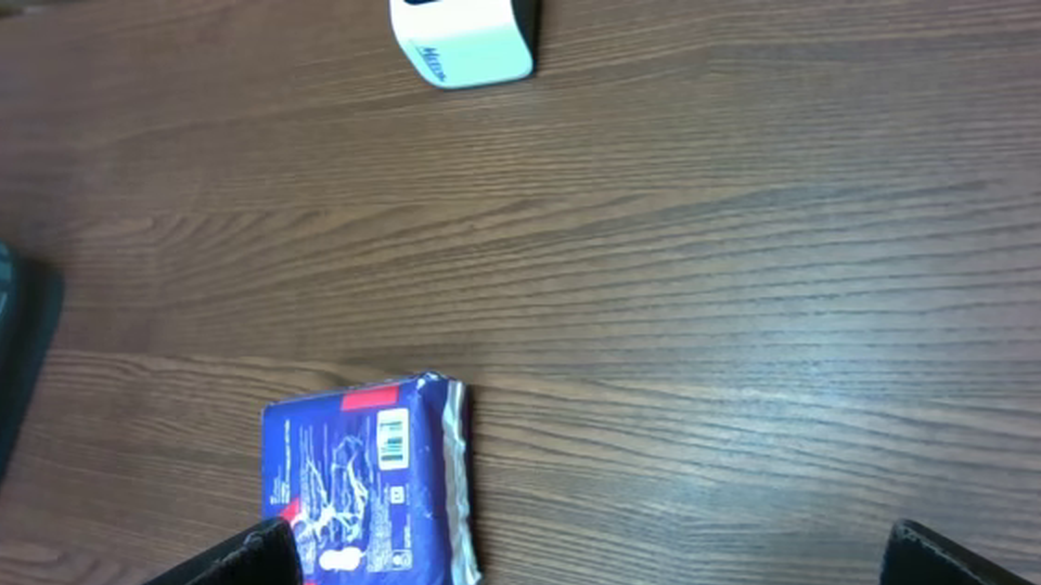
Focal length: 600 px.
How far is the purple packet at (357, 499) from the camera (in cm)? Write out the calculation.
Real size ≈ 12.2 cm
Opposite edges: (263, 507), (467, 490)
Size in the image = √((467 − 263)² + (507 − 490)²) = 205 px
Depth = focal length × real size / size in the image = 600 × 12.2 / 205 = 35.7 cm
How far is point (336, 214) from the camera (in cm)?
46.4
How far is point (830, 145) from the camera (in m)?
0.353
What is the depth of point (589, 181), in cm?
39.9
